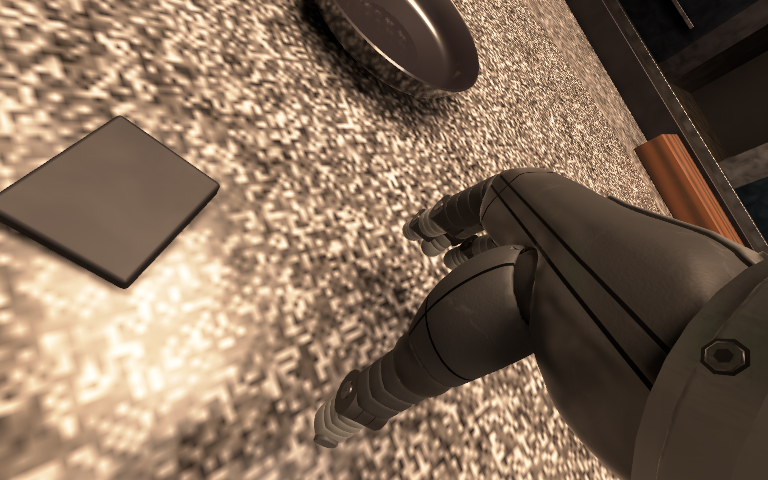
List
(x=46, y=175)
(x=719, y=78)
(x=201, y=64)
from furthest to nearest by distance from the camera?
(x=719, y=78) > (x=201, y=64) > (x=46, y=175)

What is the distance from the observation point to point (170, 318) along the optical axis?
0.143m

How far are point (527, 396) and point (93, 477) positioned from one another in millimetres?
240

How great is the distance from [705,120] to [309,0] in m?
2.566

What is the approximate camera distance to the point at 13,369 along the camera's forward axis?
0.114 m

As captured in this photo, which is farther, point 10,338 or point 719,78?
point 719,78

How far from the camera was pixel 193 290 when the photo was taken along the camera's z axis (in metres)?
0.152

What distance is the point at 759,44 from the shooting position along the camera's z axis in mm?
1653

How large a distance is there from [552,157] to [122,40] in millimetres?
432

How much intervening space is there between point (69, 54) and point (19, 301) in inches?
4.47

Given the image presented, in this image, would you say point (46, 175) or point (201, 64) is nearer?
point (46, 175)

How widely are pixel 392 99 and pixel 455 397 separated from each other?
228 mm

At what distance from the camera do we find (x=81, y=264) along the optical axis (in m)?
0.130

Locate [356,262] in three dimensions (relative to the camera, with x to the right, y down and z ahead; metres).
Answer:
(-0.016, 0.013, 0.207)

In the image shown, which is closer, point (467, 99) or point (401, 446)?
point (401, 446)

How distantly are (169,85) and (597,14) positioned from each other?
981 mm

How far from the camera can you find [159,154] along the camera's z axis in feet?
0.510

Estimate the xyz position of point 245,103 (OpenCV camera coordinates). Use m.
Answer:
(-0.081, -0.079, 0.204)

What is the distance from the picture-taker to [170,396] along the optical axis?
13.4 cm

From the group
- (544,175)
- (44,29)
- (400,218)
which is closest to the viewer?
(544,175)

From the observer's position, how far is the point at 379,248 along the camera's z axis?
0.727 ft

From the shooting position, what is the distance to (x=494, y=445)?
0.706 ft

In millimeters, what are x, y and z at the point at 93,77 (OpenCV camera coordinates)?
(-134, -75, 161)
